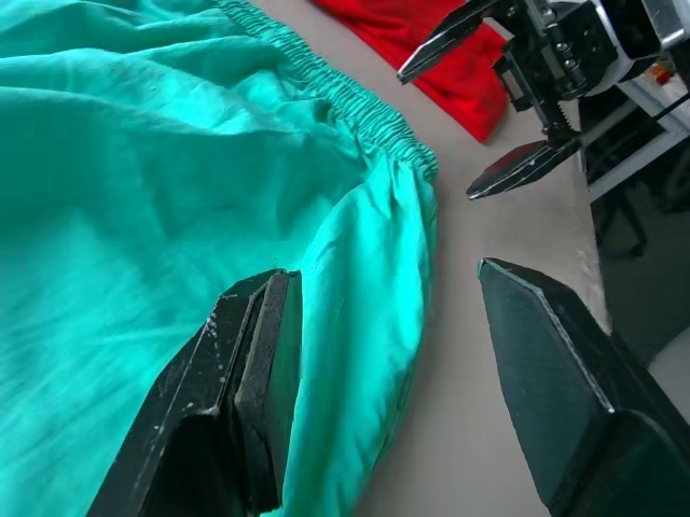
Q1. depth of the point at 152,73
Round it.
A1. 7 inches

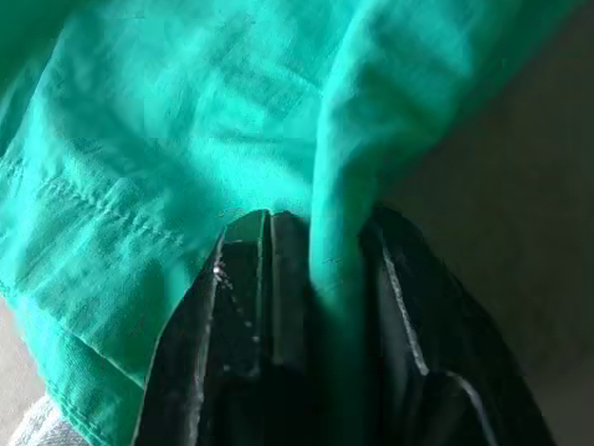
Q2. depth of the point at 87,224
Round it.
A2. 4 inches

